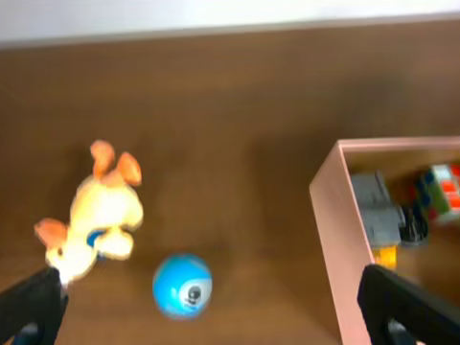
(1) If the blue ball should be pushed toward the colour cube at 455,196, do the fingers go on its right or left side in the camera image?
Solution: left
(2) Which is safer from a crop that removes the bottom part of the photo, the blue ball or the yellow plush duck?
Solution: the yellow plush duck
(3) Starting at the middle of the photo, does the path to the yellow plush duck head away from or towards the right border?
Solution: away from
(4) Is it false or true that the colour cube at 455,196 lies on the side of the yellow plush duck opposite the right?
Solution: false
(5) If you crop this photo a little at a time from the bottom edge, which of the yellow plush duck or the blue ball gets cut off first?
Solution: the blue ball
